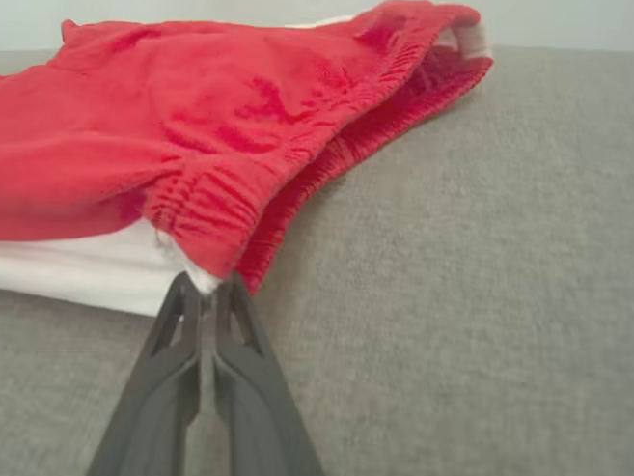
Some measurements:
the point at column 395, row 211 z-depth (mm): 175
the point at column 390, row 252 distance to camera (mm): 159
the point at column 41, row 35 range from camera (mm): 583
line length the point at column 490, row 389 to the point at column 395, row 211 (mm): 72
